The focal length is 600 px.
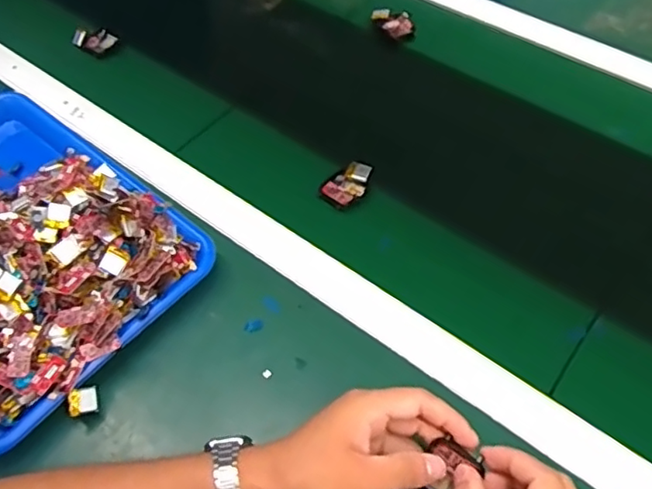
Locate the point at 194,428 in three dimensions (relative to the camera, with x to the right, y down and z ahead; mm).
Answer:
(-100, 140, 449)

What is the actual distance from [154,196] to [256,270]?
0.110 metres

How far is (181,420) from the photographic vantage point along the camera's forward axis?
17.77 inches

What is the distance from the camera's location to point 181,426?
0.448 metres

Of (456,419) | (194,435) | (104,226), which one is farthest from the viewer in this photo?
(104,226)

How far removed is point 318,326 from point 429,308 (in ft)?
0.529

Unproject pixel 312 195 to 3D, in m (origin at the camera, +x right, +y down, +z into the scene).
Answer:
(-0.014, -0.047, 0.585)

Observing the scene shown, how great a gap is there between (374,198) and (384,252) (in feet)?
0.178

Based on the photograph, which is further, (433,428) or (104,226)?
(104,226)

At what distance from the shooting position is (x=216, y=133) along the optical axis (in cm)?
61.2

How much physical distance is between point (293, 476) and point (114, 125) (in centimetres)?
43.2

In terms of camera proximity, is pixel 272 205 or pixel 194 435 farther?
pixel 272 205

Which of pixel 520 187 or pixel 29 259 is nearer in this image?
pixel 29 259

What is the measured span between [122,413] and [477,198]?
1.266 ft

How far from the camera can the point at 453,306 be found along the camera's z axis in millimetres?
617

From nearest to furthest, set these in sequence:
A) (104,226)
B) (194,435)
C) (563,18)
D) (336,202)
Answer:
(194,435) < (104,226) < (336,202) < (563,18)

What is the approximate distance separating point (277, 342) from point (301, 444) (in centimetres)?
12.4

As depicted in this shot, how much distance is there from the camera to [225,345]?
1.612 ft

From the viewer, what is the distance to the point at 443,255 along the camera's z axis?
60.8cm

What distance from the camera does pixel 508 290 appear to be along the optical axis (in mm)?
615

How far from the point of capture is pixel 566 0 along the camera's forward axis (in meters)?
0.807

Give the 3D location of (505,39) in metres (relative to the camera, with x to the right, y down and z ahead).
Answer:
(0.202, -0.233, 0.714)

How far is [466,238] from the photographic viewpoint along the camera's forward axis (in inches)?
24.12
